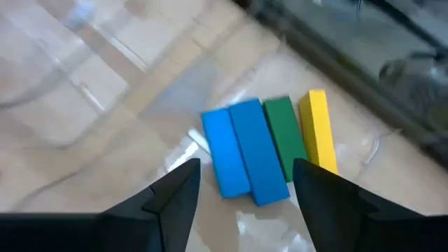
### If the photo is rotated 90 degrees clockwise, which ends up farther right: the blue block at pixel (263, 168) or the yellow block at pixel (313, 107)?
the yellow block

### Printing this photo line by line beginning at the top, would the yellow block at pixel (313, 107) start printing later than the blue block at pixel (263, 168)?
no

### Do you agree or disagree: the gripper isn't to the right of the yellow block at pixel (313, 107) in the wrist camera image.
agree

### Of two statements, 'the yellow block at pixel (313, 107) is left of the centre' and 'the yellow block at pixel (313, 107) is right of the centre', which is true, the first or the second?
the second

